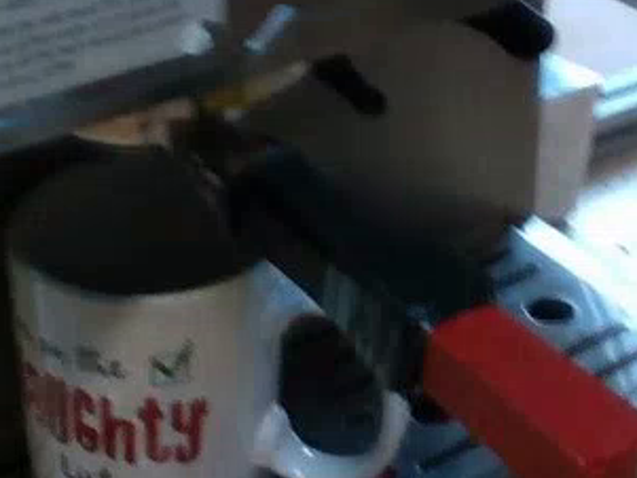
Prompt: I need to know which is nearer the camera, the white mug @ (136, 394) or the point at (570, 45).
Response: The white mug @ (136, 394)

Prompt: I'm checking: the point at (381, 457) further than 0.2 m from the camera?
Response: Yep

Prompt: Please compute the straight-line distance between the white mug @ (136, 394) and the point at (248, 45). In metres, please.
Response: 0.119 m

